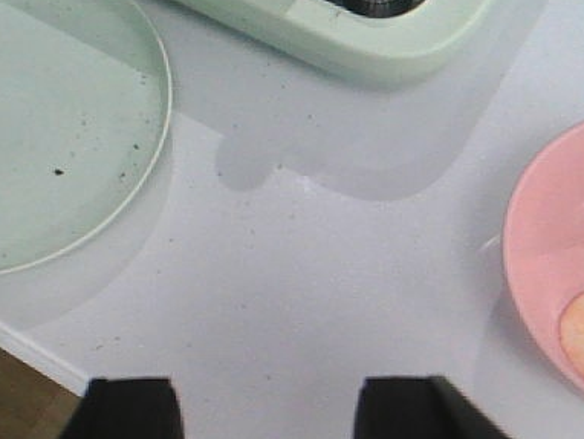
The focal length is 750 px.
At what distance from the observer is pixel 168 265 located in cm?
36.4

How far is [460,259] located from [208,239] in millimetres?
123

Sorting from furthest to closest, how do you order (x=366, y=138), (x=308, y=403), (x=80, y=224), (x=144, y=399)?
(x=366, y=138)
(x=80, y=224)
(x=308, y=403)
(x=144, y=399)

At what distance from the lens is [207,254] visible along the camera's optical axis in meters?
0.367

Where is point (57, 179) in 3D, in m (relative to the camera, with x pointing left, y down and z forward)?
(0.119, -0.020, 0.377)

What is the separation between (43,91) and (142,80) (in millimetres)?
54

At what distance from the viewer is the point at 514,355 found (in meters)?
0.350

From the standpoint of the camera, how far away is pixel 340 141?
0.393 m

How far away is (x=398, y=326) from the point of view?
35.5 cm

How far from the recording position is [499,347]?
0.352 metres

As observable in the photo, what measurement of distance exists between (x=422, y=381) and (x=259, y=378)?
241mm

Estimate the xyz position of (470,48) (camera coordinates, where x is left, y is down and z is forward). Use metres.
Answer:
(-0.096, -0.092, 0.416)

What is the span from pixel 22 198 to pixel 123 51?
98 mm

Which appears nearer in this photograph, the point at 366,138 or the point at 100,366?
the point at 100,366

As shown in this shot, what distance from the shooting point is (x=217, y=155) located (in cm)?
38.8

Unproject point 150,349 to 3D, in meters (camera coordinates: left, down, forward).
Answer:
(0.066, 0.061, 0.348)

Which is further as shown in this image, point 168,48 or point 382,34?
point 168,48

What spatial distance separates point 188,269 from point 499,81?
0.629 ft

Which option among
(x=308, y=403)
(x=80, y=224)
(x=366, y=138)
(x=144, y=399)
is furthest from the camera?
(x=366, y=138)

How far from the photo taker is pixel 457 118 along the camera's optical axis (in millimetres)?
399

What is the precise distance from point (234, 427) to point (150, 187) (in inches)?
5.01

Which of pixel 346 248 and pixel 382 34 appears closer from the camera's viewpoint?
pixel 382 34

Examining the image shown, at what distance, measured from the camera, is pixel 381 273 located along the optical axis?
36.5 centimetres
